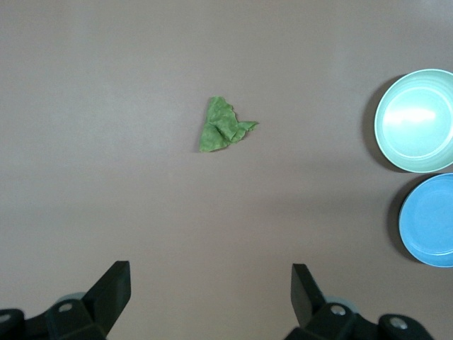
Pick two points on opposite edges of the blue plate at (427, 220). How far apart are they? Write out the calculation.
True size ~ 17.6 cm
Opposite edges: (425, 180), (425, 263)
Apparent size = 263 - 180 = 83 px
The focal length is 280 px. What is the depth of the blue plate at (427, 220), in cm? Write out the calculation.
Distance from the camera = focal length * true size / apparent size = 280 * 17.6 / 83 = 59.4 cm
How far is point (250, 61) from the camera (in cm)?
54.5
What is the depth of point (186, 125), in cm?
56.3
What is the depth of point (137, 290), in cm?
60.7
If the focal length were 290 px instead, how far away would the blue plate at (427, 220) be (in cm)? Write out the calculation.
Distance from the camera = focal length * true size / apparent size = 290 * 17.6 / 83 = 61.5 cm
